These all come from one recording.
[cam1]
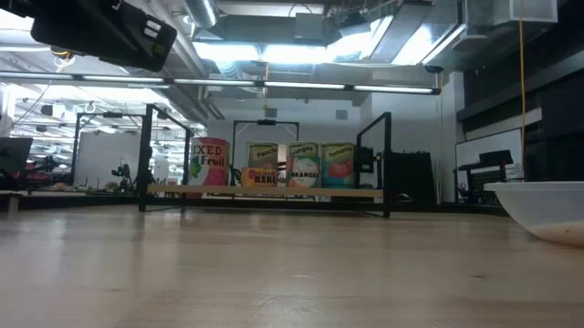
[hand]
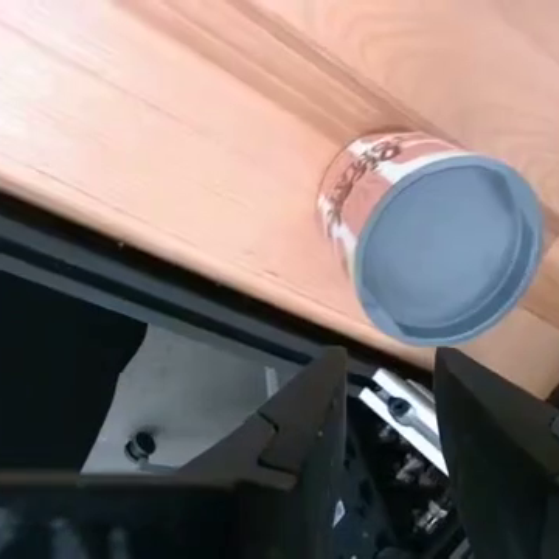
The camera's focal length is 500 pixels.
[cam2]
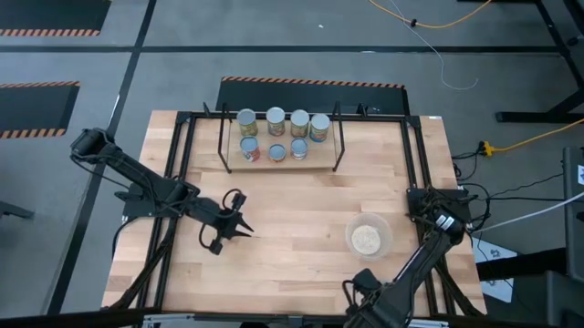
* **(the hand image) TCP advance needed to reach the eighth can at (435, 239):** 0.05 m.
